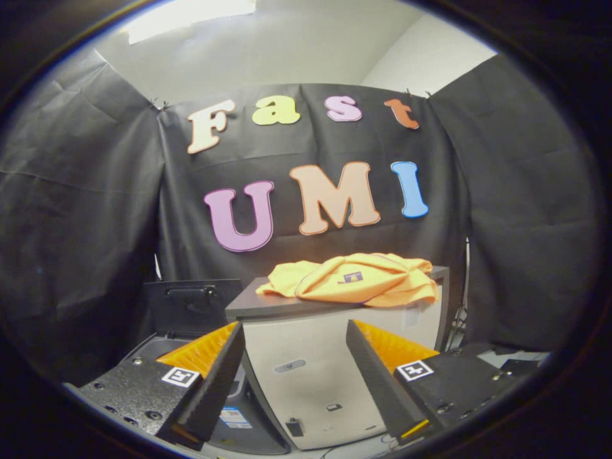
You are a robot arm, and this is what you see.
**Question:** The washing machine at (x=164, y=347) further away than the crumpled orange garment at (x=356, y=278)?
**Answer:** yes

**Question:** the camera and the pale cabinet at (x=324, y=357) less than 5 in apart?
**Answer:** no

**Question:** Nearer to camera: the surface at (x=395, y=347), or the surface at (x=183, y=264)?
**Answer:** The surface at (x=395, y=347), it seems.

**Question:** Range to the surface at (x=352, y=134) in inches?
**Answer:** Somewhere near 33.7 in.

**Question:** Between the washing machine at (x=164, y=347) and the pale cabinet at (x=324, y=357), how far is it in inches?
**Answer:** ~21.3 in

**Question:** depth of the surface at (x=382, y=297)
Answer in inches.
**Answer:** Roughly 10.6 in.

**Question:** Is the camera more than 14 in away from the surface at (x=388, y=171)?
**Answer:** yes

